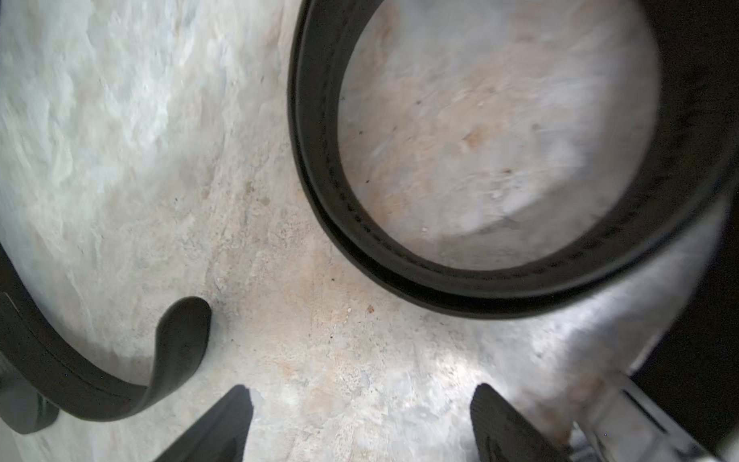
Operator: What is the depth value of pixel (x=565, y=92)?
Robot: 10.0 cm
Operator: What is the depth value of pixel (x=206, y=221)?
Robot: 16.6 cm
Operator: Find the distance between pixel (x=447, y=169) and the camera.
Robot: 11.6 cm
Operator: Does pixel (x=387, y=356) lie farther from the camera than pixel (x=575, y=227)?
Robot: Yep
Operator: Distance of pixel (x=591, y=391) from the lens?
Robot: 10.7 cm
